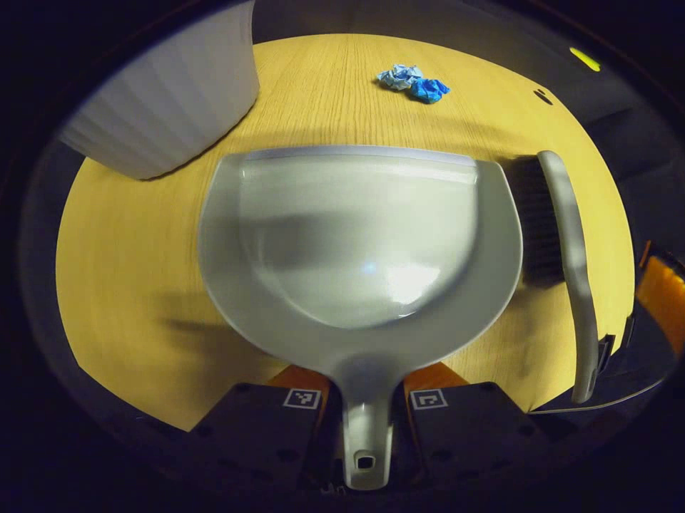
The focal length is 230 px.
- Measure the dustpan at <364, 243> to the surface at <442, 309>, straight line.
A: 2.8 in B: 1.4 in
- A
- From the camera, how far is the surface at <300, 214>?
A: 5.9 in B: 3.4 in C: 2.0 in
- A
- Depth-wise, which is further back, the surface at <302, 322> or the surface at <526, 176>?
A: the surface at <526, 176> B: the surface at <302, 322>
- A
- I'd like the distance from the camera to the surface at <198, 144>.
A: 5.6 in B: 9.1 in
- A
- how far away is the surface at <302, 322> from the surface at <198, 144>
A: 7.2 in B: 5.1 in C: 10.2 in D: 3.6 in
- A
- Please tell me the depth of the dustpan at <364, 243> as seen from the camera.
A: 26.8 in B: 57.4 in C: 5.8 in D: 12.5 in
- C
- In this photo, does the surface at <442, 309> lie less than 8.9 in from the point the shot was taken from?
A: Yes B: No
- A
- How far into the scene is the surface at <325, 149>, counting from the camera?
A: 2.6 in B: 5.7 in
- B
